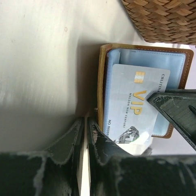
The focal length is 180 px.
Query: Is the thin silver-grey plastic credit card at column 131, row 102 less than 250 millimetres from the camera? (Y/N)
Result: Y
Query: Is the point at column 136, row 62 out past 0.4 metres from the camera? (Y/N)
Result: N
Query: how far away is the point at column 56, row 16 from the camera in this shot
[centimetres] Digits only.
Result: 10.0
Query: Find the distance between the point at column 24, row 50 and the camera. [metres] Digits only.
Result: 0.085
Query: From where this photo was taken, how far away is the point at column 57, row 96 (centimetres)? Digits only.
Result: 11.7
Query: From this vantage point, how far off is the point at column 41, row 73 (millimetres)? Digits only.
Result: 98
